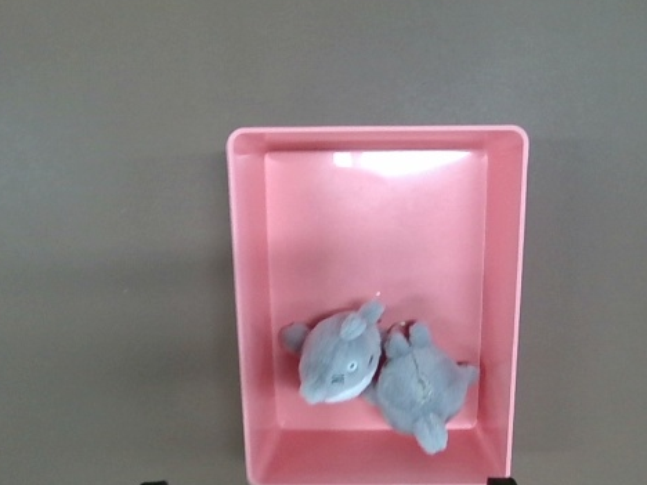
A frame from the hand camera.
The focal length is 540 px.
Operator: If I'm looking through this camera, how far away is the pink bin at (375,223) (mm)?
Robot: 538 mm
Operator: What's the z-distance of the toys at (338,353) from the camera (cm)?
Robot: 48.2 cm
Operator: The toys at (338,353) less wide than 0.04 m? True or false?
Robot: false
